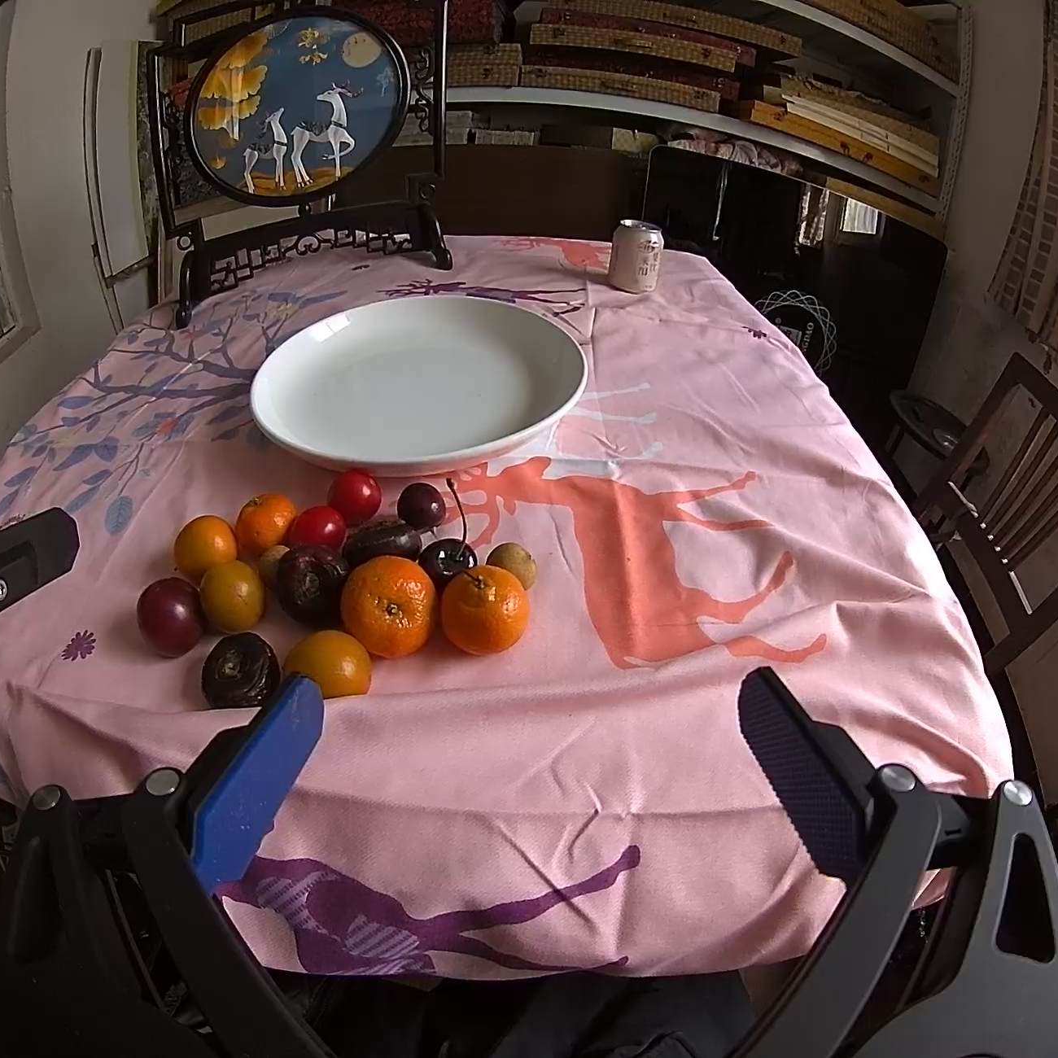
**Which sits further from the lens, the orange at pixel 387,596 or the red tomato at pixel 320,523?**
red tomato

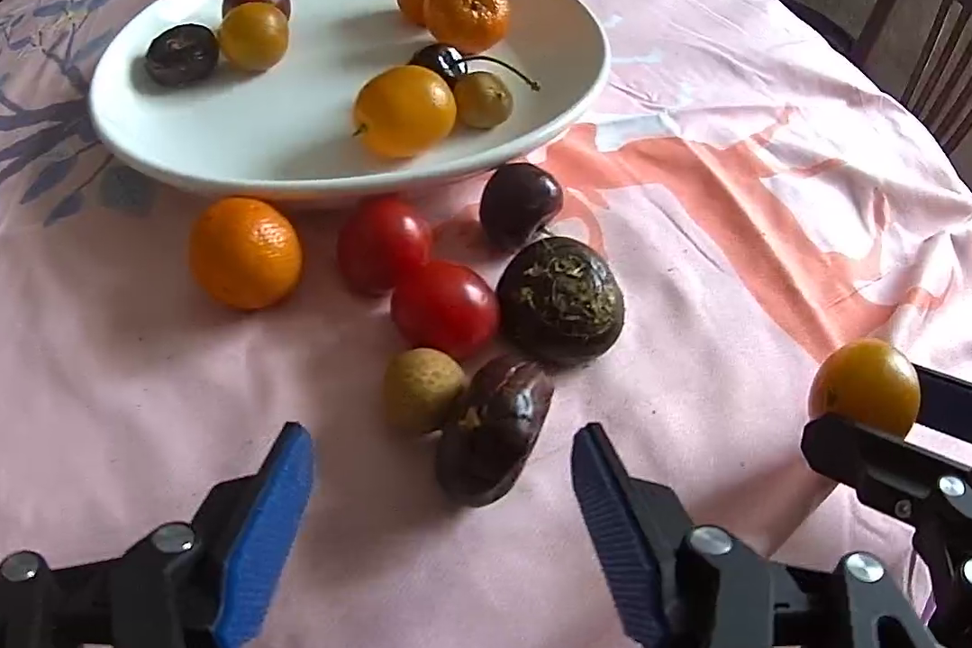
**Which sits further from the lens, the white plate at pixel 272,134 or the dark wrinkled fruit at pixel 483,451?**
white plate

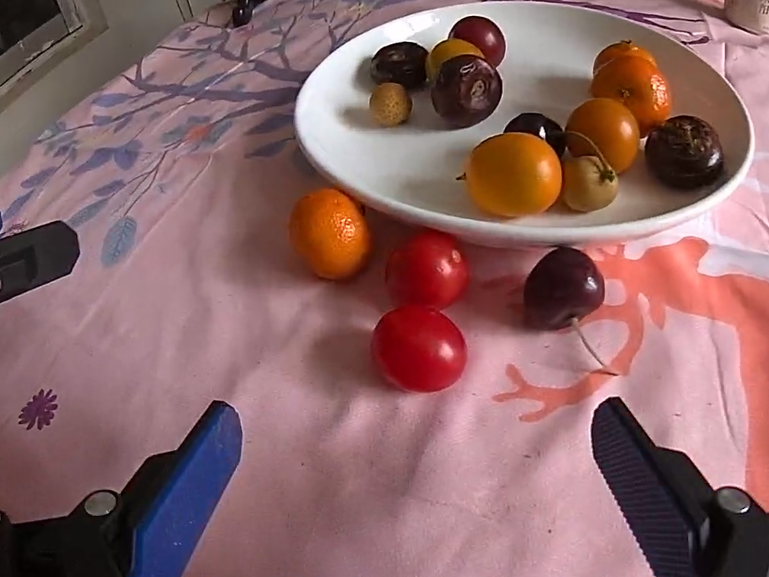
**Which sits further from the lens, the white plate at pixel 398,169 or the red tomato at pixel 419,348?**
white plate

